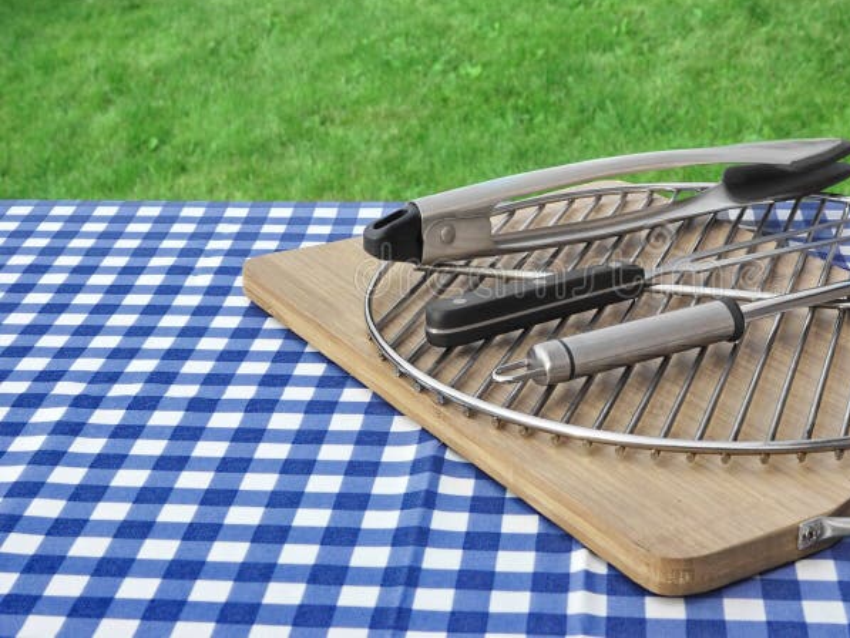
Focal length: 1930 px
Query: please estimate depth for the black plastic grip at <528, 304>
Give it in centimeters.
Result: Its depth is about 108 centimeters.
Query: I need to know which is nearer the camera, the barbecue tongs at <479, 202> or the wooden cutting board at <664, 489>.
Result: The wooden cutting board.
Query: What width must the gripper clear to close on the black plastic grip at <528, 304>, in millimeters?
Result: Around 25 millimeters across.
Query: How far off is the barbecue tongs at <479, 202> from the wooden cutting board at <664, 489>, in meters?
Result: They're about 0.24 meters apart.
